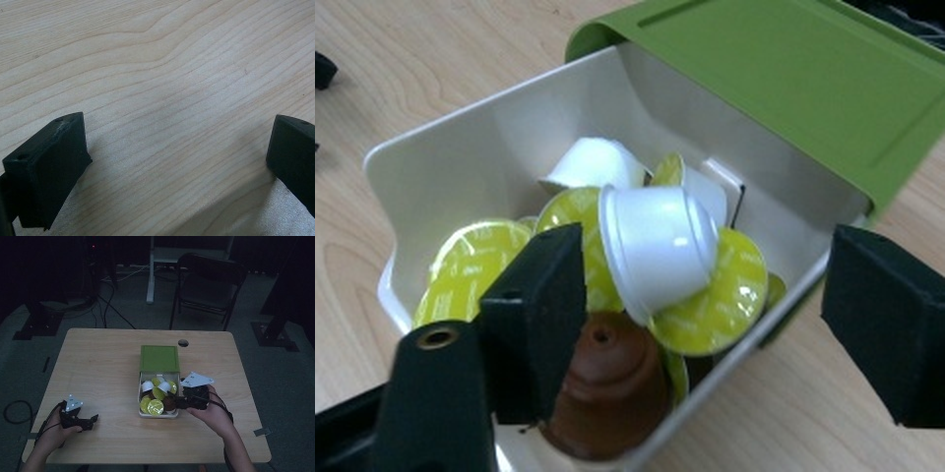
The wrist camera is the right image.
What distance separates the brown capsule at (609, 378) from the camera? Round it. 14 centimeters
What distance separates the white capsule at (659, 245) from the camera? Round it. 14 centimeters
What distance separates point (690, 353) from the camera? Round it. 15 centimeters
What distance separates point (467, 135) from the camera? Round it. 17 centimeters
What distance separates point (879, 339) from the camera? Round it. 8 centimeters
